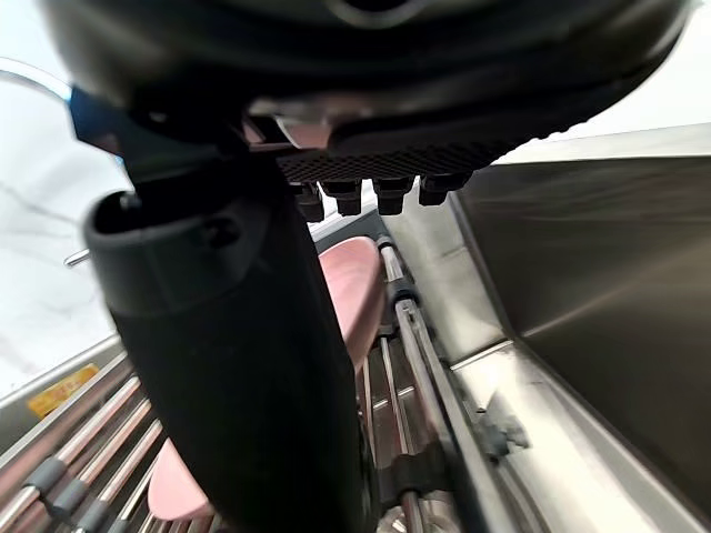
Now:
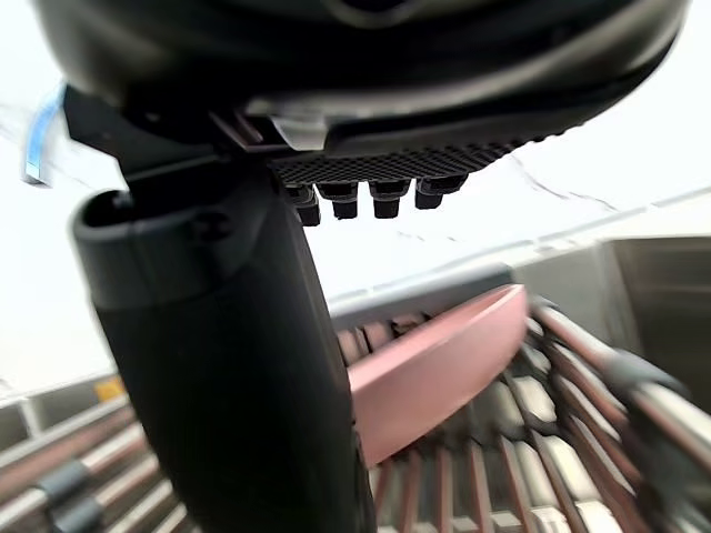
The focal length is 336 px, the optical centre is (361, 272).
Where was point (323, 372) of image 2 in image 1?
on the gripper
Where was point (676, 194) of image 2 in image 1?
hidden
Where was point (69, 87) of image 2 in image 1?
on the gripper
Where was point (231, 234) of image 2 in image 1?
on the gripper
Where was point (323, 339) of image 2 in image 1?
on the gripper
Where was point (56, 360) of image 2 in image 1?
out of view
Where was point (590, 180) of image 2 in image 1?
hidden
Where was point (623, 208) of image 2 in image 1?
hidden
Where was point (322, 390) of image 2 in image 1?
on the gripper
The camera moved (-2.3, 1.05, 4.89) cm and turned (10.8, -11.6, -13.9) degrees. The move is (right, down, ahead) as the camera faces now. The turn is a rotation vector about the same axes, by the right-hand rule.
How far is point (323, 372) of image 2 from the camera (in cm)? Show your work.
Same point in image 1: it moves with the camera, so can't triangulate
Estimated depth ≈ 6.5 cm
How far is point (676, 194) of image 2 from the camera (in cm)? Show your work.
Same point in image 1: hidden, so can't triangulate
Estimated depth ≈ 36.9 cm
